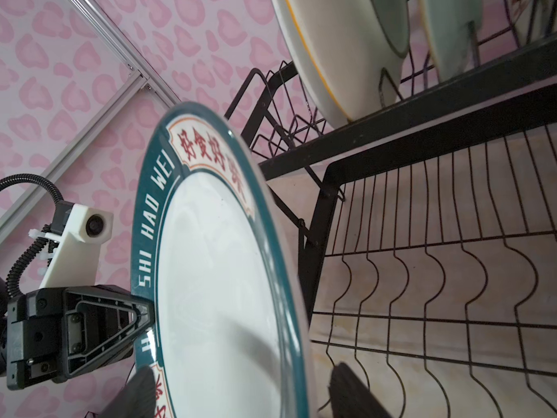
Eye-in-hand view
Camera-relative depth: does the lettered plate at [224, 351] move closer or farther to get to the dish rack at [483, 363]?
Answer:
Farther
Is the lettered plate at [224, 351] to the right of the dish rack at [483, 363] or to the left of it, in the image?
Answer:
Left
